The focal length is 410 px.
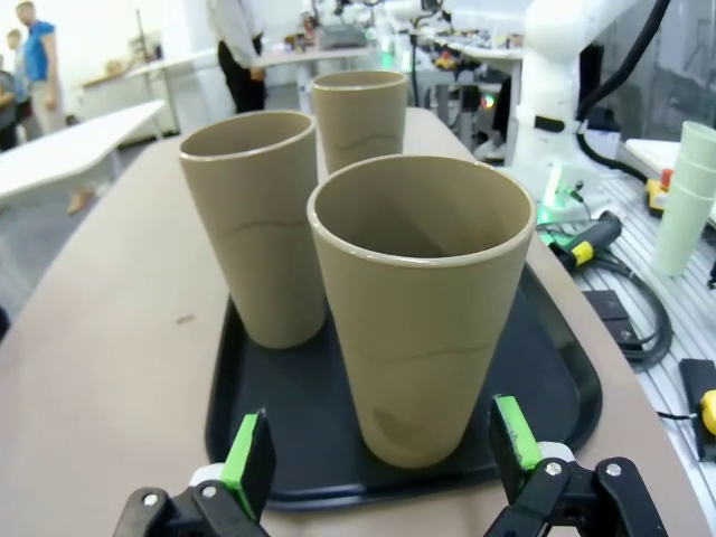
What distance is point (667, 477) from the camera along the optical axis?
18.5 cm

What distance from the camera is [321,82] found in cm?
34.7

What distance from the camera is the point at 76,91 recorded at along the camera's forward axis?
139.17 inches

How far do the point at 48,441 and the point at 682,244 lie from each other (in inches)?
32.52

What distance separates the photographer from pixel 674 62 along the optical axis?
2133mm

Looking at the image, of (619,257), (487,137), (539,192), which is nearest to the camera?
(619,257)

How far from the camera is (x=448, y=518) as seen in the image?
19.6 cm

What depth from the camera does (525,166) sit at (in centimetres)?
69.7

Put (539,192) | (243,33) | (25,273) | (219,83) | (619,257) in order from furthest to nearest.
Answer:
(219,83) > (25,273) > (243,33) > (539,192) > (619,257)

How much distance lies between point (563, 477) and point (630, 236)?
0.729 m

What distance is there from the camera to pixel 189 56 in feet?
9.013

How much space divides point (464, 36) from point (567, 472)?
8.457 feet

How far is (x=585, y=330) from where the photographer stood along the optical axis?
0.295m

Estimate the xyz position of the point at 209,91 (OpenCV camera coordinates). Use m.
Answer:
(-1.372, -1.709, 3.362)

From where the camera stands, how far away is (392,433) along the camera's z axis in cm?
19.3

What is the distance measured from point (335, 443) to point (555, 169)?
0.625m

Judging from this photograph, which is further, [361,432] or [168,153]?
[168,153]

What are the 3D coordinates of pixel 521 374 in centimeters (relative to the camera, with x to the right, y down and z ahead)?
(11.7, 7.0, 26.9)

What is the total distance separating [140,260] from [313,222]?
363 mm

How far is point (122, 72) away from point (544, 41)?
3.970 metres

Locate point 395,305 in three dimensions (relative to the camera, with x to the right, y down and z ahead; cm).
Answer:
(1.2, 1.0, 12.9)

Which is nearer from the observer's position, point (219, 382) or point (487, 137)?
point (219, 382)

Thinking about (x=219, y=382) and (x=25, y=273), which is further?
(x=25, y=273)
